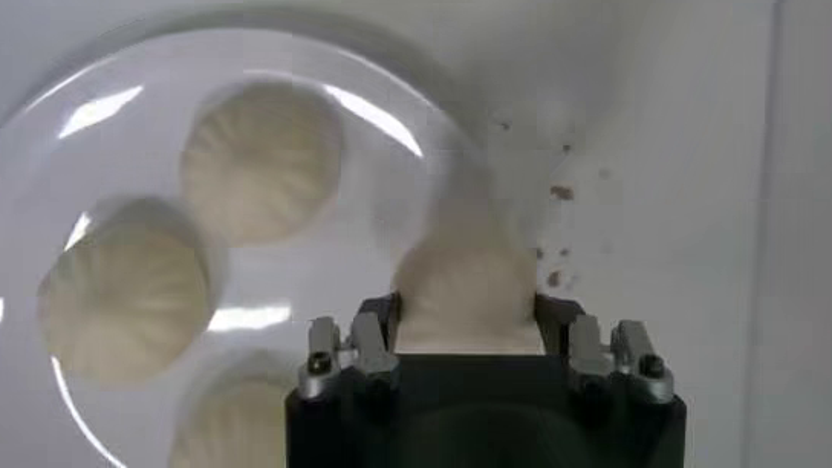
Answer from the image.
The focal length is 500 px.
Would you mind estimating how wide the cream-white baozi at (260,159) is (mm)? Leave out the unit. -> 107
